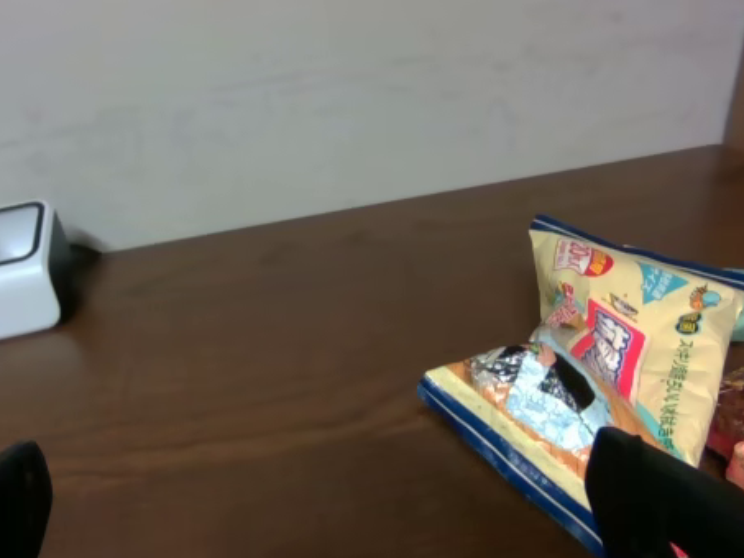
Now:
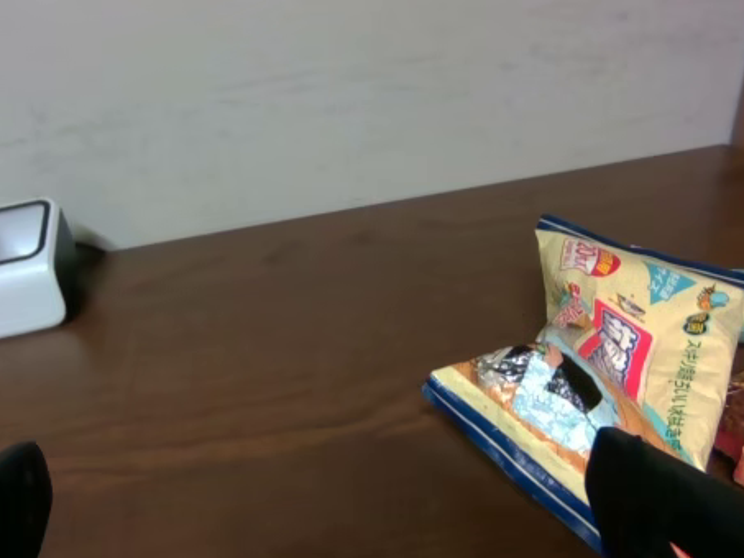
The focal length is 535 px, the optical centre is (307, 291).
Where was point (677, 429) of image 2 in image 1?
[669, 428]
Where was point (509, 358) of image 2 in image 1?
[503, 358]
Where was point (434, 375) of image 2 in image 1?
[428, 375]
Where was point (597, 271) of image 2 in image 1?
[590, 271]
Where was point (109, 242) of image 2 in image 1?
[103, 243]
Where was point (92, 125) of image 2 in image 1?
[87, 127]
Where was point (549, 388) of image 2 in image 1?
[542, 387]
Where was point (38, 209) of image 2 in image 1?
[32, 210]
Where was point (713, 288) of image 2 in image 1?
[705, 287]
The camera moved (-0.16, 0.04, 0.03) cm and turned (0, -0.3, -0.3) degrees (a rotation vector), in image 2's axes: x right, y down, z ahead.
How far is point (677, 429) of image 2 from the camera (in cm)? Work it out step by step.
In image 1: (669, 428)
Lens distortion: small
Without the rotation = (669, 428) rotated by (0, 0.3, 0.3) degrees = (672, 430)
Disparity in x = 672 - 677 = -5 px, too small to triangulate
Estimated depth ≈ 26.5 cm
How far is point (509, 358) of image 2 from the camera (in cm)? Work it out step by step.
In image 1: (503, 358)
Lens distortion: small
Without the rotation = (503, 358) rotated by (0, 0.3, 0.3) degrees = (506, 359)
Disparity in x = 506 - 509 = -3 px, too small to triangulate
Estimated depth ≈ 26.1 cm
